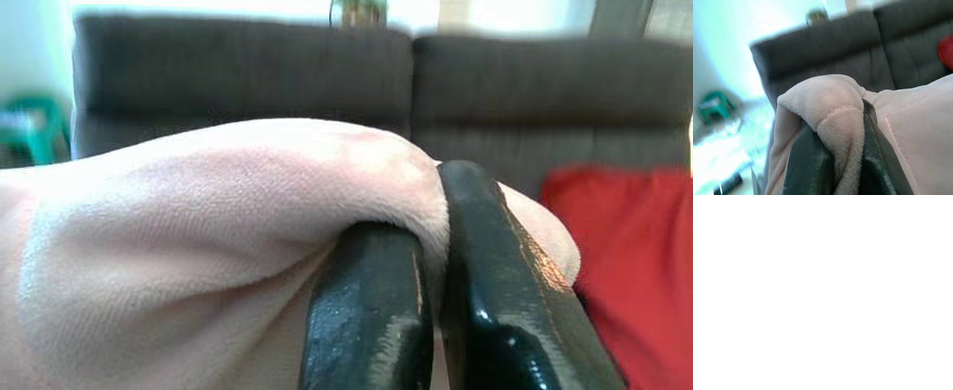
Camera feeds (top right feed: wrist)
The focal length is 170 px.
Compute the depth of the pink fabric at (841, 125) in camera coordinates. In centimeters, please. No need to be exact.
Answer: approx. 6 cm
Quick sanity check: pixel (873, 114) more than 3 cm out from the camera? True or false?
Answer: true
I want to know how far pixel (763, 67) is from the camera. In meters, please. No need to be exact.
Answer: approx. 0.84 m
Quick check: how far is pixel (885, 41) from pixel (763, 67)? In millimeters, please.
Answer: approx. 673 mm
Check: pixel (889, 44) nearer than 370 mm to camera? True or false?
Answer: false
